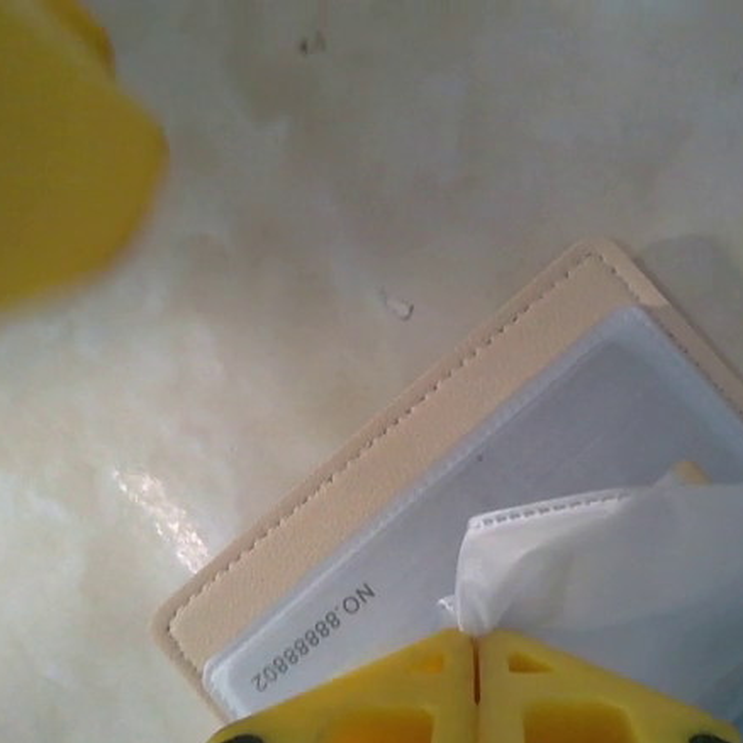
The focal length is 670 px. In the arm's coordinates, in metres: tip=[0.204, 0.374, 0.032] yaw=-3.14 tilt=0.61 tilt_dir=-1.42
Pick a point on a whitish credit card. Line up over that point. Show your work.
Whitish credit card: at (370, 572)
Spot straight below the gripper: (485, 637)
Gap right in the picture ~ -0.020 m
Gap up in the picture ~ 0.011 m
Picture right, in the arm's axes = (cos(yaw), sin(yaw)) = (cos(-3.14), sin(-3.14)) = (-1.000, -0.002)
Picture up, in the arm's axes = (-sin(yaw), cos(yaw)) = (0.002, -1.000)
Move = gap right * picture right + gap up * picture up = -0.020 * (-1.000, -0.002) + 0.011 * (0.002, -1.000) = (0.020, -0.011) m
Target = tip + move = (0.204, 0.374) + (0.020, -0.011) = (0.224, 0.363) m
Length of the move = sqrt(0.020**2 + (-0.011)**2) = 0.023 m
Lined up before moving (within 0.02 m)? 0.023 >= 0.02, so no
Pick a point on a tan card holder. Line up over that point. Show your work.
Tan card holder: at (351, 448)
Spot straight below the gripper: (485, 637)
Gap right in the picture ~ -0.024 m
Gap up in the picture ~ 0.033 m
Picture right, in the arm's axes = (cos(yaw), sin(yaw)) = (cos(-3.14), sin(-3.14)) = (-1.000, -0.002)
Picture up, in the arm's axes = (-sin(yaw), cos(yaw)) = (0.002, -1.000)
Move = gap right * picture right + gap up * picture up = -0.024 * (-1.000, -0.002) + 0.033 * (0.002, -1.000) = (0.024, -0.033) m
Target = tip + move = (0.204, 0.374) + (0.024, -0.033) = (0.228, 0.341) m
Length of the move = sqrt(0.024**2 + (-0.033)**2) = 0.041 m
Lined up before moving (within 0.02 m)? 0.041 >= 0.02, so no
